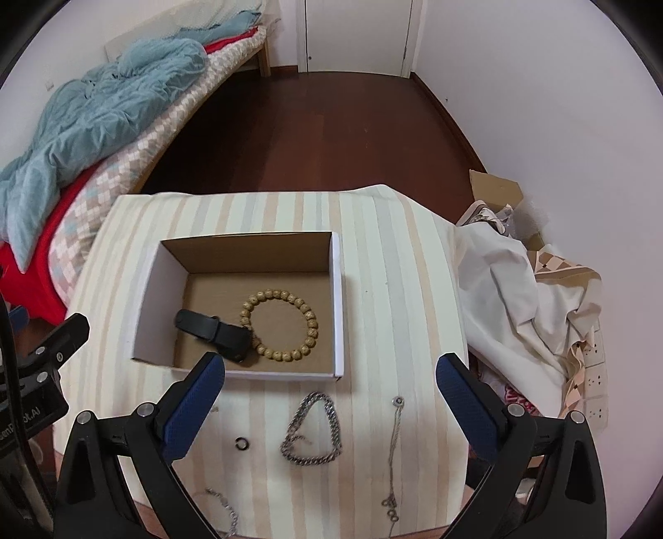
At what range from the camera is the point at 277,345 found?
9.44 inches

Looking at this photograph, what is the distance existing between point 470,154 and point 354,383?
4.224 ft

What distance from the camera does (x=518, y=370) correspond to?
45.5 centimetres

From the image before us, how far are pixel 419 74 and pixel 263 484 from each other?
2389 millimetres

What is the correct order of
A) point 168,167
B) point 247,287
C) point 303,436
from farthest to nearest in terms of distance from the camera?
point 168,167 → point 247,287 → point 303,436

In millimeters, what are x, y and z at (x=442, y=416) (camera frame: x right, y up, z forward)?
(112, -134, 211)

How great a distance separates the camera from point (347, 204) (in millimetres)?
322

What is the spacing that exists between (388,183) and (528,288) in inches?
27.21

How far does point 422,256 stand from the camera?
28.9 cm

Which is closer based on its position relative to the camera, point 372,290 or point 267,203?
point 372,290

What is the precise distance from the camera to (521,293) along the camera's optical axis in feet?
1.576

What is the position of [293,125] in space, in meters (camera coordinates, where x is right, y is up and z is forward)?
(-0.193, 0.816, 1.150)

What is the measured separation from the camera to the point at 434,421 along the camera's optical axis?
0.688 ft

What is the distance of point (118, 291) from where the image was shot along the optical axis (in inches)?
10.32

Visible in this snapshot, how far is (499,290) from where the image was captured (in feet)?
1.769

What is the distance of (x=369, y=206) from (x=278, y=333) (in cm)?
19.6

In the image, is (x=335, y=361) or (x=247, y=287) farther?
(x=247, y=287)
